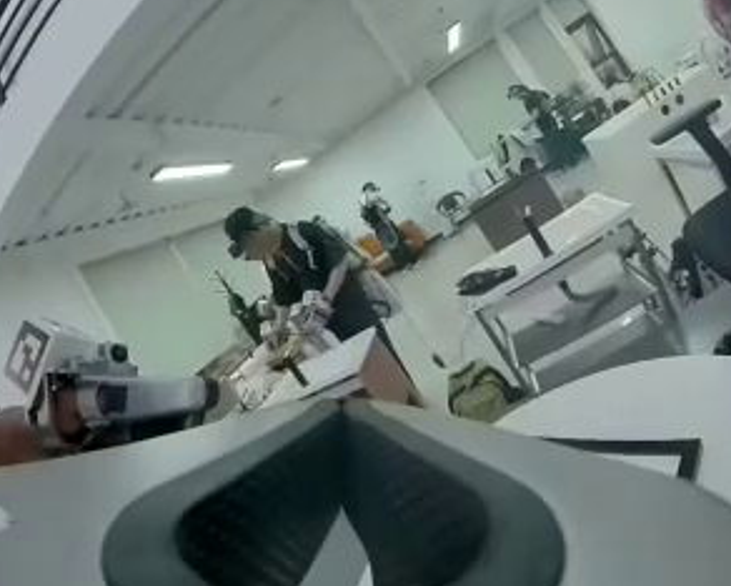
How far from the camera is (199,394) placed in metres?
0.269

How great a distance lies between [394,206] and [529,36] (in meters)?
3.283

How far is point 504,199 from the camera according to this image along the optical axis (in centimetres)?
312.9

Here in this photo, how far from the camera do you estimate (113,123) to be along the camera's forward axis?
2.135m

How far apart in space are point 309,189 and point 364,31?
2886mm

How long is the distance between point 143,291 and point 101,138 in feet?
7.362

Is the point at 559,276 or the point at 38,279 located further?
the point at 38,279

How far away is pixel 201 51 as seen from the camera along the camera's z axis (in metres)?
2.077

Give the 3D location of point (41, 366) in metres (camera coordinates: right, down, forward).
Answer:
(-0.266, 0.075, 0.258)

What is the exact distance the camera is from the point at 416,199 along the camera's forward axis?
5465mm

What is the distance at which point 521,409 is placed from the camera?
0.507 m

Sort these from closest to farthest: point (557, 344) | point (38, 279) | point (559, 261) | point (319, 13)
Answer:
point (559, 261)
point (557, 344)
point (319, 13)
point (38, 279)

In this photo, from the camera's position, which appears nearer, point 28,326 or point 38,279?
point 28,326

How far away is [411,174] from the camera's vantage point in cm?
533.3

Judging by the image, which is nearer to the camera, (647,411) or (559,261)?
(647,411)

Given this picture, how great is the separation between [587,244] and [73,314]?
4.133 metres

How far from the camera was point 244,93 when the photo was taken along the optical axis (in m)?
2.913

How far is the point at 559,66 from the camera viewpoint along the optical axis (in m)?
4.500

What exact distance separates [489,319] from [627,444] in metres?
1.123

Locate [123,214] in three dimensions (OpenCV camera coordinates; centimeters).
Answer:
(-277.0, -80.3, 377.1)

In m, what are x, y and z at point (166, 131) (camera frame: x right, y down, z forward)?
(-1.659, -1.281, 2.667)

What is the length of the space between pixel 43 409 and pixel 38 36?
107.16 inches

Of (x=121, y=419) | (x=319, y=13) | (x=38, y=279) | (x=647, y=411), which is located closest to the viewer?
(x=121, y=419)
